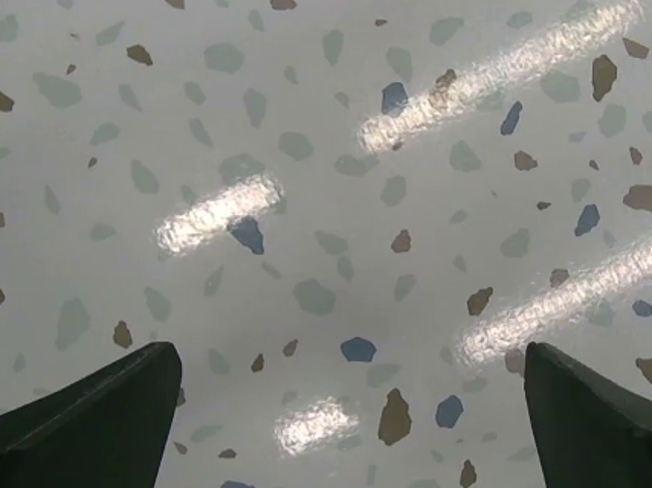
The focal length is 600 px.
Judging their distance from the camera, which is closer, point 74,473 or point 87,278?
point 74,473

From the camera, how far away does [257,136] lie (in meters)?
0.271

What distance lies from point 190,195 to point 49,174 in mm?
63

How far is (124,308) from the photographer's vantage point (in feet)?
0.913

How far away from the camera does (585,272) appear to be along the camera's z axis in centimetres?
26.4

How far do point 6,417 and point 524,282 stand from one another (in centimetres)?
21.9

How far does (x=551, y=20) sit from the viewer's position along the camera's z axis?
0.260 metres

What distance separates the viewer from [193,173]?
0.898ft

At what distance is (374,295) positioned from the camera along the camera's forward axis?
0.271 m

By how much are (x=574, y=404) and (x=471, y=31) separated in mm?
201

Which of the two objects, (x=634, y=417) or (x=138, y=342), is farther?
(x=138, y=342)

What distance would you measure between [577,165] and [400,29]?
0.101 m

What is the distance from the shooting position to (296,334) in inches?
10.77

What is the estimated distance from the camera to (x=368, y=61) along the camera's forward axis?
267 mm

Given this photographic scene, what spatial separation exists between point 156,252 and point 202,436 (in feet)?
0.287

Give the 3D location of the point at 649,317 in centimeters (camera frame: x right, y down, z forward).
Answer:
(15.1, 3.4, 26.2)

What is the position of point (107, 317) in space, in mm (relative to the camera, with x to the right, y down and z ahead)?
(-98, 34, 279)

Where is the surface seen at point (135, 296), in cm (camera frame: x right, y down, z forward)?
(-8.6, 2.4, 27.8)

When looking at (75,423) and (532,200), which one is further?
(532,200)

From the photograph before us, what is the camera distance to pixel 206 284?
27.5 centimetres

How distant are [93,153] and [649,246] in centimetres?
25.6
